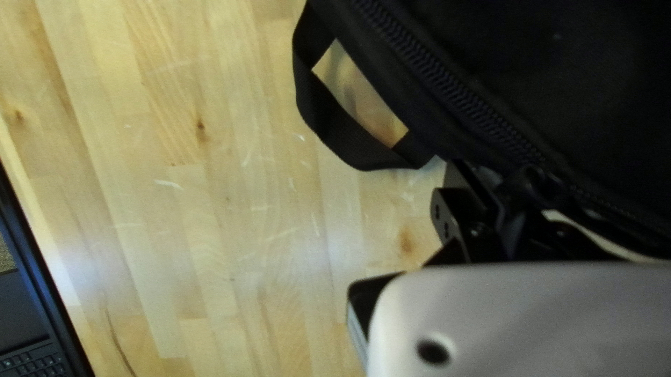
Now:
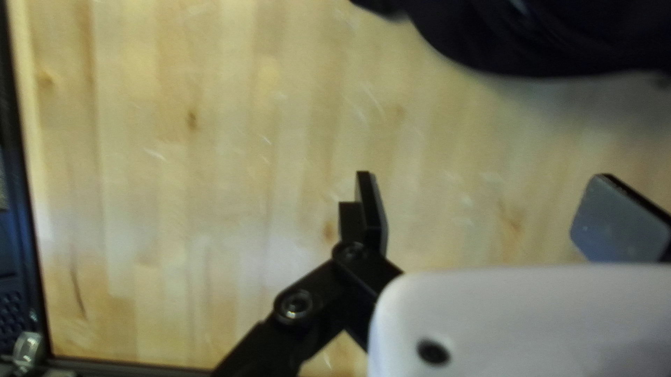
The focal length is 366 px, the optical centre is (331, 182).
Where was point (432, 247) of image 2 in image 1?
hidden
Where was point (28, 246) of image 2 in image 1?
[58, 315]
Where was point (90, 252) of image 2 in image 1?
[125, 312]
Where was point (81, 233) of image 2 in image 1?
[109, 292]
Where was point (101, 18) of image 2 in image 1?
[53, 20]
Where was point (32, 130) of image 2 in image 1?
[20, 183]
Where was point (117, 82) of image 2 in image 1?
[97, 101]
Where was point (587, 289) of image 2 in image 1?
on the gripper
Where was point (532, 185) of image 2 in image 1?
out of view
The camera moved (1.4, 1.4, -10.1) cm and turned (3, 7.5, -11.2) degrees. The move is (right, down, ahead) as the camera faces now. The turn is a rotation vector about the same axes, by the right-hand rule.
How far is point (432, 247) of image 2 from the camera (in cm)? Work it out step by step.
In image 1: hidden, so can't triangulate
Estimated depth ≈ 37.8 cm
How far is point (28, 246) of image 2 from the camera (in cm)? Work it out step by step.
In image 1: (58, 315)
Lens distortion: small
With the camera's turn undone = (58, 315) rotated by (-3, -7.5, 11.2) degrees = (-58, 286)
Shift in x = -58 − 28 = -86 px
Pixels from centre = -58 − 331 = -389 px
Depth = (focal length × move right − pixels from centre × move ahead) ÷ shift = (366 × 1.4 − (-389) × (-10.1)) ÷ (-86) = (512.4 − 3928.9) ÷ (-86) = -3416.5 ÷ (-86) = 39.7 cm
